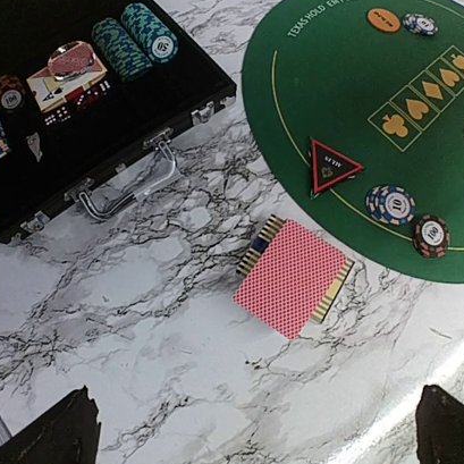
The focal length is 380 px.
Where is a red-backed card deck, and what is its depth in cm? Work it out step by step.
Position in the image: (296, 273)
Opposite edges: (248, 250), (330, 305)
Size in pixels = sqrt((330 - 248)^2 + (305 - 250)^2) = 99 px
Physical size ≈ 8.9 cm
Distance = focal length * physical size / size in pixels = 380 * 8.9 / 99 = 34.2 cm
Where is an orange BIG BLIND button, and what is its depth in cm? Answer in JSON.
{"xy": [385, 20], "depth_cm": 47.8}
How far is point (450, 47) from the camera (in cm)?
47.4
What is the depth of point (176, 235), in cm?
36.7
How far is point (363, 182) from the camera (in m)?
0.390
